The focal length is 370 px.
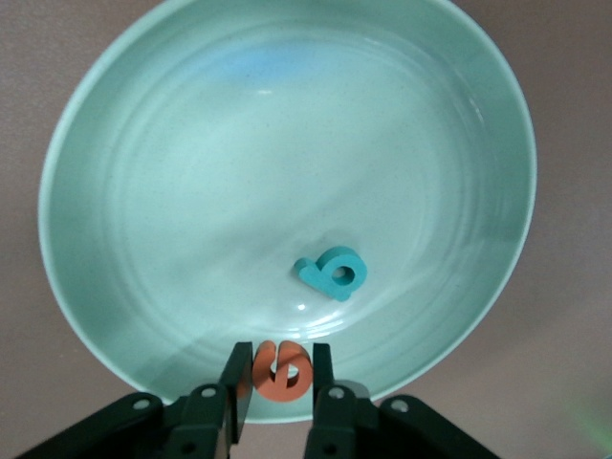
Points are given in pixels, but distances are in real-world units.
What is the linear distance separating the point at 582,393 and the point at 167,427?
0.326m

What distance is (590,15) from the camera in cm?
15.9

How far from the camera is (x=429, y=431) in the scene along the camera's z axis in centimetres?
9.8

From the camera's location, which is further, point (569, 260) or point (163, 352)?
point (569, 260)

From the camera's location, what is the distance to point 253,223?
163mm

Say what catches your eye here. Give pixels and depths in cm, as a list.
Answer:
- green plate [134, 190]: 14.4 cm

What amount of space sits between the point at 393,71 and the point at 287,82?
0.136 feet

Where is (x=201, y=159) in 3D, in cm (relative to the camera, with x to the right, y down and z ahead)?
(-4.2, -2.8, 14.6)

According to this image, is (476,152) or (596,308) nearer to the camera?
(476,152)

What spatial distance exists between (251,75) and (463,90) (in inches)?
3.24

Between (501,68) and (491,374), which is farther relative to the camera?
(491,374)

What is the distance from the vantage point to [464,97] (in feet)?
0.481

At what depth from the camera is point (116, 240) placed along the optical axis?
149 mm

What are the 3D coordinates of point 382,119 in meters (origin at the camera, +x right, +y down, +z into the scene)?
(0.031, -0.046, 0.153)

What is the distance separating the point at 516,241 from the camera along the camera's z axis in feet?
0.560

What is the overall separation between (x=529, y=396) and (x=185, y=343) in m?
0.258

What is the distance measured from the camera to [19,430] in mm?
193

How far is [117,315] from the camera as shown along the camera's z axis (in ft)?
0.515
